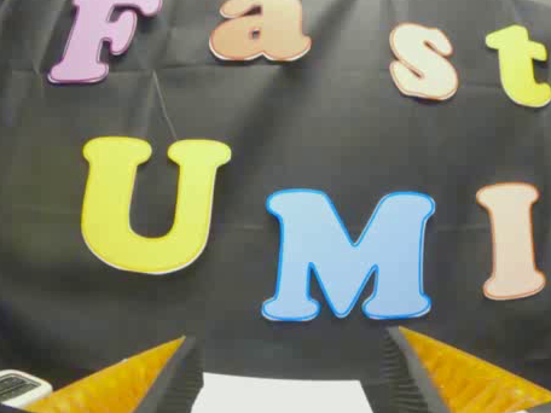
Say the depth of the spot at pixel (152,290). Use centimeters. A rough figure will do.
77 centimeters
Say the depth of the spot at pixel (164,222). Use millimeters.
795 millimeters
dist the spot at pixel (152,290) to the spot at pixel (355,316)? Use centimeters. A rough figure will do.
43 centimeters
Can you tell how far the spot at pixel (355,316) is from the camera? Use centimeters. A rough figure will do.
77 centimeters
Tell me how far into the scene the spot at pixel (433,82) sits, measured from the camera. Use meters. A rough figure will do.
0.84 meters
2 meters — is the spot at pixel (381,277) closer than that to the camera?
Yes
